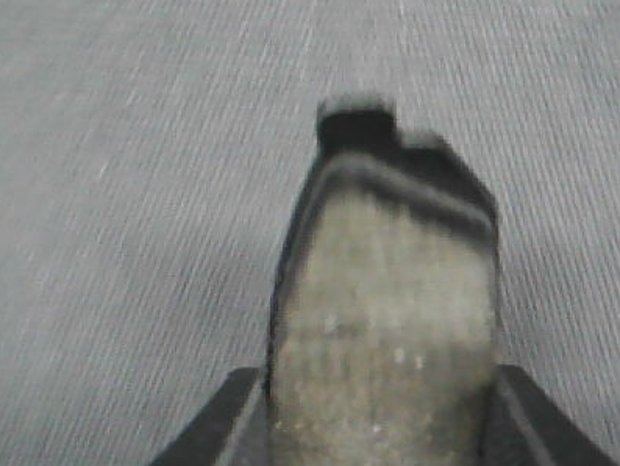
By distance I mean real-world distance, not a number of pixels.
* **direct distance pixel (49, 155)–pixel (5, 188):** 0.5 inches.
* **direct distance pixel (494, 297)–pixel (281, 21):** 3.4 inches.
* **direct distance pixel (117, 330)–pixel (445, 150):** 3.7 inches.
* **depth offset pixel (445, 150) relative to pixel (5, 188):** -2.6 inches.
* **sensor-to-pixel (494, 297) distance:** 4.6 inches.
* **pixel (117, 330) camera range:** 6.9 inches.
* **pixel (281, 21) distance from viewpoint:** 6.8 inches.
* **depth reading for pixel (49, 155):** 7.1 inches.
